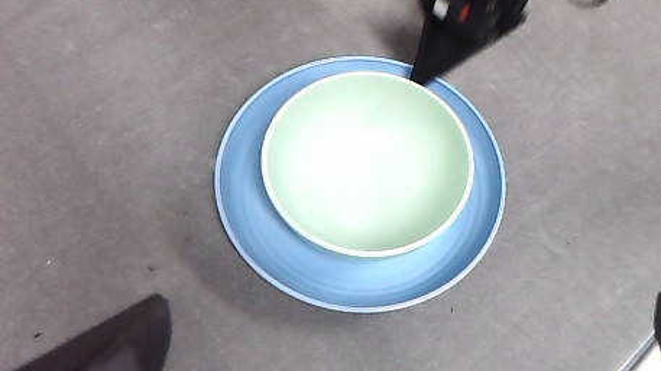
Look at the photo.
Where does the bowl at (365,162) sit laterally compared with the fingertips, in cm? left by 3.8
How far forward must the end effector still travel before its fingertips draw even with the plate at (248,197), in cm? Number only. 30.6
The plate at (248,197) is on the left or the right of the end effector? left
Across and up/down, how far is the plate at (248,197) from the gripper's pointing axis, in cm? left by 11.6 / down by 11.5
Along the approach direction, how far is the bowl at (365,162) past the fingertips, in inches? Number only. 13.3
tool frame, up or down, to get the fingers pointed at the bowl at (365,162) down
